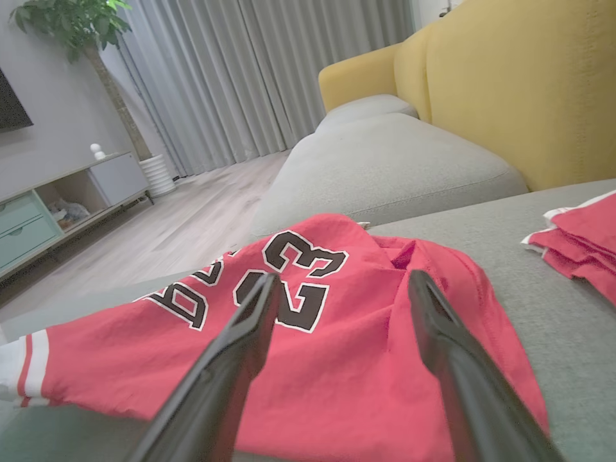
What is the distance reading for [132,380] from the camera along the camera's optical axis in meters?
0.206

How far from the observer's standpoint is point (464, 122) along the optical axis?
3.079 ft

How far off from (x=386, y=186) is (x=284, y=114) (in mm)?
3263

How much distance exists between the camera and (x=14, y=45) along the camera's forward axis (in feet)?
8.342

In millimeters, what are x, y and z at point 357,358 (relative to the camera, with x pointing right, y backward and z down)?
(31, -193, 81)

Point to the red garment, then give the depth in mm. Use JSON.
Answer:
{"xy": [328, 359], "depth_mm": 195}

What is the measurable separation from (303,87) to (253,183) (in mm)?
1439

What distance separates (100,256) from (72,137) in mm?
1384

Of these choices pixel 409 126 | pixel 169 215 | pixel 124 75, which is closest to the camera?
pixel 409 126

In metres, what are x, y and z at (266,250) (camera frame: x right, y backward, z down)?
(-0.038, -0.298, 0.019)

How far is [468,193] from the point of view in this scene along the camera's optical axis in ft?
1.802

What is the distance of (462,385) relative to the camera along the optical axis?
6.4cm

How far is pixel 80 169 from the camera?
7.926ft

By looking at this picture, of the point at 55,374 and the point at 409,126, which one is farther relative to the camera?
the point at 409,126

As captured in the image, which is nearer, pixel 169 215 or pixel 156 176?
pixel 169 215

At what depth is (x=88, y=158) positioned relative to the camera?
115.32 inches

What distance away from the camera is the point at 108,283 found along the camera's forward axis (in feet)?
5.277

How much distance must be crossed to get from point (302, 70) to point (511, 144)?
3182 millimetres
